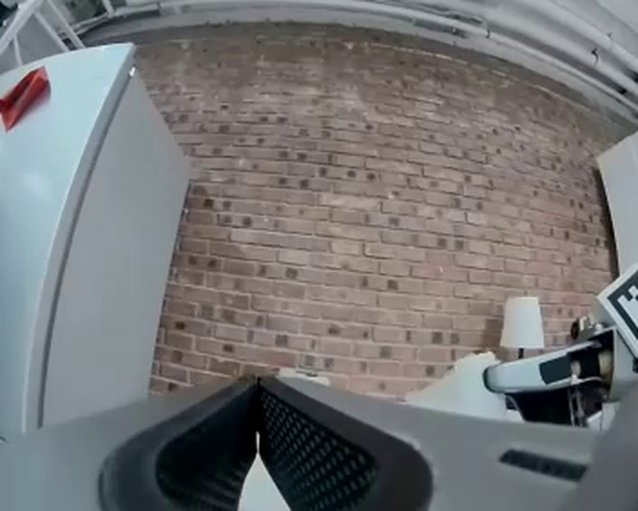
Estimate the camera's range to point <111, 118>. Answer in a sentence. In camera coordinates, point <111, 118> has a depth of 41.8 cm.
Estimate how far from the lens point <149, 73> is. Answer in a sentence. Seen from the camera, point <149, 73> lies at a depth of 108.2 cm.
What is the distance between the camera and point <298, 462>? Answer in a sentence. Point <298, 462> is at a depth of 7.8 cm.
